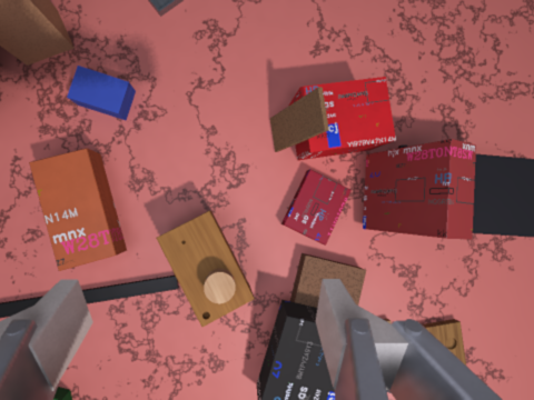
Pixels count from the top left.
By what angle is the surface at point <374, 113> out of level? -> approximately 0°
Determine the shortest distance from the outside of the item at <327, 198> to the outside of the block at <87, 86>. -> approximately 0.230 m
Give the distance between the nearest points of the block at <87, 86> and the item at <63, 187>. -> approximately 0.049 m
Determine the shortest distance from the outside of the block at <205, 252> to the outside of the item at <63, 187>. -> approximately 0.050 m
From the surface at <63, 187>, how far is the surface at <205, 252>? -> approximately 0.170 m
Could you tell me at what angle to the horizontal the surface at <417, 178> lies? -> approximately 70°
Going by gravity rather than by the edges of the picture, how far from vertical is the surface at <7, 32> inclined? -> approximately 0°
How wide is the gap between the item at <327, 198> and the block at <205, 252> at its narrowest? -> approximately 0.071 m
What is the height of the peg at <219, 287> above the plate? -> approximately 0.019 m
